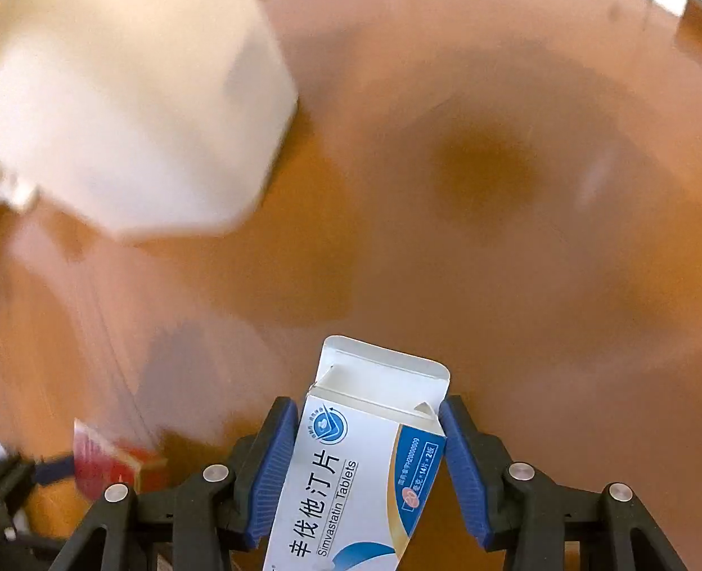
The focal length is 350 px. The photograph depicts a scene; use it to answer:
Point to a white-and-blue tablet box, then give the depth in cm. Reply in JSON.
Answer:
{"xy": [355, 502], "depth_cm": 10.3}

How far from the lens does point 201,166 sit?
0.662ft

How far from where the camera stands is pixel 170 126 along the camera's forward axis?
0.164 meters

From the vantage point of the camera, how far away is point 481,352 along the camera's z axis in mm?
188

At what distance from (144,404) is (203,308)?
0.304 ft

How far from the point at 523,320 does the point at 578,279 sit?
50 millimetres

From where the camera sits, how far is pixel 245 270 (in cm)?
24.6

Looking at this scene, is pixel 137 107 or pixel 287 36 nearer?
pixel 137 107

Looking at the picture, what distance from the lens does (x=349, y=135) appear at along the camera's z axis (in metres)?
0.273

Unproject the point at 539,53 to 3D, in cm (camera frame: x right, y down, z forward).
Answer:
(19.9, -26.3, 27.8)

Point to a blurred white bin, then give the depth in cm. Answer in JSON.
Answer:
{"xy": [118, 85], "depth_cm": 12.4}

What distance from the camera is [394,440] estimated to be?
0.107 m

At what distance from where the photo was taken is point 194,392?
221mm

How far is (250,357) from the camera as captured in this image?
0.220 m

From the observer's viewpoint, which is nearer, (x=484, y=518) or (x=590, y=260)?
(x=484, y=518)

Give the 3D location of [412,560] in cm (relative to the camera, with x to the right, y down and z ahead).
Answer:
(3.3, 15.8, 15.3)

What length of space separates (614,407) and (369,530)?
162 millimetres

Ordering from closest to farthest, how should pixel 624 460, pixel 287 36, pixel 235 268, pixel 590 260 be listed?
1. pixel 624 460
2. pixel 590 260
3. pixel 235 268
4. pixel 287 36

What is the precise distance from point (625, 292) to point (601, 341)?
0.137ft
